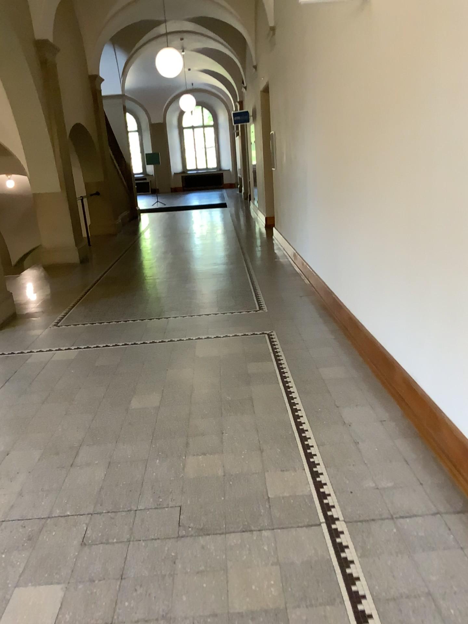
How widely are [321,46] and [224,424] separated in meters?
3.26

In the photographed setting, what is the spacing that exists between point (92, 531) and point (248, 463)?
813 millimetres

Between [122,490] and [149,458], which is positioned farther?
[149,458]

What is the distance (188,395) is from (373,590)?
72.3 inches

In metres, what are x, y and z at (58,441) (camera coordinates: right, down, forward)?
(-0.99, 0.78, 2.96)

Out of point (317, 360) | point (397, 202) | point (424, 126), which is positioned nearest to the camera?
point (424, 126)

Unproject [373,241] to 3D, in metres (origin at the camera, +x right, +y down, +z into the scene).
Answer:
(0.92, -0.42, 3.40)

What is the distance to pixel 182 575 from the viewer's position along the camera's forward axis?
6.38 feet

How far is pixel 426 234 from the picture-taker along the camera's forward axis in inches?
101

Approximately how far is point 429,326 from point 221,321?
245 cm

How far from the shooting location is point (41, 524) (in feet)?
7.47

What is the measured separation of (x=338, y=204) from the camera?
4.20 m

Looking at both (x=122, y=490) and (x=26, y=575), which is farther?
(x=122, y=490)

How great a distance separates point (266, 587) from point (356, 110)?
9.78 feet

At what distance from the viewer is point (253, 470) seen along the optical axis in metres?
2.56

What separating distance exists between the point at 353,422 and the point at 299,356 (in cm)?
107

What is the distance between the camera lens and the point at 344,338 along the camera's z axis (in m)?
4.28

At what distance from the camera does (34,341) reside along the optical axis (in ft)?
15.5

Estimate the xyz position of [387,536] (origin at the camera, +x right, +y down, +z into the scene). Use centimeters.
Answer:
(62, 92, 206)

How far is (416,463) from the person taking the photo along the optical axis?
2527 millimetres

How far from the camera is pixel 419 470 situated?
2.47 metres

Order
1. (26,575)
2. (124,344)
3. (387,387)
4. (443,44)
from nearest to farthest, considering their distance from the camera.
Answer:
(26,575) → (443,44) → (387,387) → (124,344)
